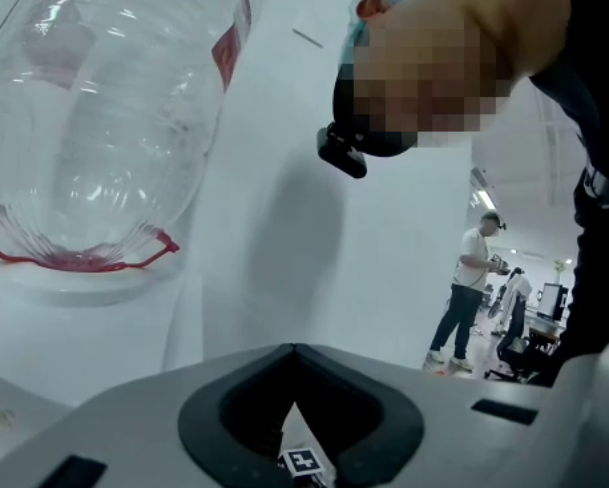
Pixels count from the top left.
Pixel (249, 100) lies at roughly 32.5 centimetres from the camera.
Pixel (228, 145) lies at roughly 32.0 centimetres from the camera.
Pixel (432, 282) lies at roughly 71.5 centimetres from the camera.
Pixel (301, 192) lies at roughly 40.0 centimetres from the camera.
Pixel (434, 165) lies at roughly 64.1 centimetres from the camera.
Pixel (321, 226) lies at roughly 43.3 centimetres from the camera.
